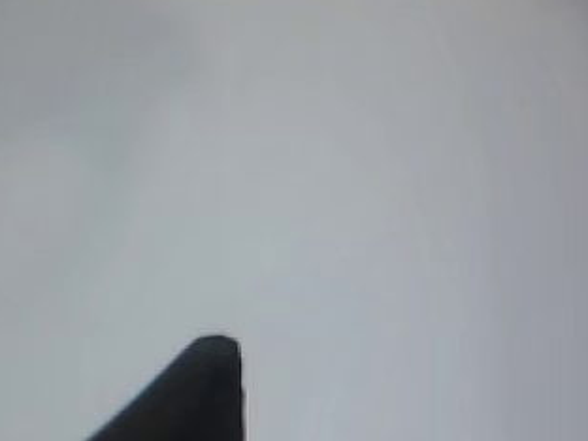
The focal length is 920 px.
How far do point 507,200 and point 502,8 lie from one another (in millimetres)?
70

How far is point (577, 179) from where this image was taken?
325mm

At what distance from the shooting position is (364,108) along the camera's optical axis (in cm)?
33.6

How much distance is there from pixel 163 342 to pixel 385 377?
3.21 inches

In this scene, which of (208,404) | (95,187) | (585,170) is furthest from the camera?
(95,187)

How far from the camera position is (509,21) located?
12.89 inches

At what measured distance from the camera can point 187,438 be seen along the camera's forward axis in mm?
98

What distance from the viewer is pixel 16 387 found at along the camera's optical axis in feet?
1.174

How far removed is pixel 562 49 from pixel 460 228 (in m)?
0.075

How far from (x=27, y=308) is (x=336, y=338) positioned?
0.371 ft

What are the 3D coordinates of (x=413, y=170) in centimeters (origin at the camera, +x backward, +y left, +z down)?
(-33.4, -4.3, -1.8)

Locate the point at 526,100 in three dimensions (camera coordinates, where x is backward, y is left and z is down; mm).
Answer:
(-327, -84, -43)

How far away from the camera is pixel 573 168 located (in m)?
0.325

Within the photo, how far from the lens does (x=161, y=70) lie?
34.8 centimetres

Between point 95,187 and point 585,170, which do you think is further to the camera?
point 95,187

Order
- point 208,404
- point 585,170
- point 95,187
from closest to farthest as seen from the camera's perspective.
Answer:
point 208,404 → point 585,170 → point 95,187

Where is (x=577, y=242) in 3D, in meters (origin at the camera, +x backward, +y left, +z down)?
(-0.325, -0.102, 0.008)

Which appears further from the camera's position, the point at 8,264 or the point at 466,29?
the point at 8,264

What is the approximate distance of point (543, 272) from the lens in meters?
0.327

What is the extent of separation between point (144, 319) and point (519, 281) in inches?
5.38

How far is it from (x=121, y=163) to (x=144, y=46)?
4.4cm

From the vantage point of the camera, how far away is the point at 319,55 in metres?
0.339
